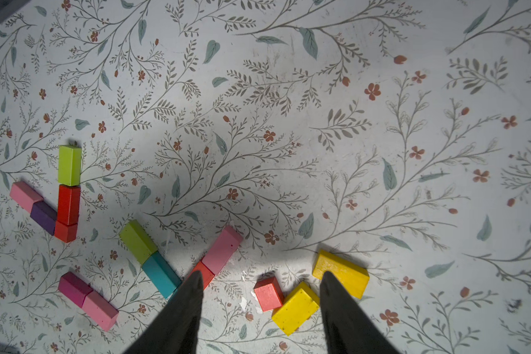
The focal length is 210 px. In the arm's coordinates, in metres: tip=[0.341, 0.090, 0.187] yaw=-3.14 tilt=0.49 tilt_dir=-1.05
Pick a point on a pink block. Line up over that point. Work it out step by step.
Pink block: pixel (215, 259)
Where the gripper would land: (301, 199)
Error right in the image ~ -0.114 m
Error up in the image ~ -0.083 m
Image right, in the arm's axes = (cos(yaw), sin(yaw)) = (cos(-3.14), sin(-3.14)) = (-1.000, -0.002)
Image up, in the arm's axes = (-sin(yaw), cos(yaw)) = (0.002, -1.000)
Move = error right * image right + error up * image up = -0.114 * (-1.000, -0.002) + (-0.083) * (0.002, -1.000) = (0.114, 0.083) m
Goal = tip + move = (0.341, 0.090) + (0.114, 0.083) = (0.455, 0.173) m
Distance to move = sqrt(0.114**2 + 0.083**2) = 0.141 m
Lined up before the move (within 0.02 m)? 0.141 >= 0.02, so no
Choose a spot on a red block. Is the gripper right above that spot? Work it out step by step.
Red block: pixel (67, 212)
Where the gripper would land: (301, 199)
Error right in the image ~ -0.387 m
Error up in the image ~ -0.042 m
Image right, in the arm's axes = (cos(yaw), sin(yaw)) = (cos(-3.14), sin(-3.14)) = (-1.000, -0.002)
Image up, in the arm's axes = (-sin(yaw), cos(yaw)) = (0.002, -1.000)
Move = error right * image right + error up * image up = -0.387 * (-1.000, -0.002) + (-0.042) * (0.002, -1.000) = (0.387, 0.043) m
Goal = tip + move = (0.341, 0.090) + (0.387, 0.043) = (0.728, 0.133) m
Distance to move = sqrt(0.387**2 + 0.043**2) = 0.389 m
Lined up (within 0.02 m)? 0.389 >= 0.02, so no
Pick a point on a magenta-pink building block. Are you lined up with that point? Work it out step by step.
Magenta-pink building block: pixel (96, 306)
Where the gripper would land: (301, 199)
Error right in the image ~ -0.335 m
Error up in the image ~ -0.189 m
Image right, in the arm's axes = (cos(yaw), sin(yaw)) = (cos(-3.14), sin(-3.14)) = (-1.000, -0.002)
Image up, in the arm's axes = (-sin(yaw), cos(yaw)) = (0.002, -1.000)
Move = error right * image right + error up * image up = -0.335 * (-1.000, -0.002) + (-0.189) * (0.002, -1.000) = (0.335, 0.190) m
Goal = tip + move = (0.341, 0.090) + (0.335, 0.190) = (0.676, 0.280) m
Distance to move = sqrt(0.335**2 + 0.190**2) = 0.385 m
Lined up (within 0.02 m)? 0.385 >= 0.02, so no
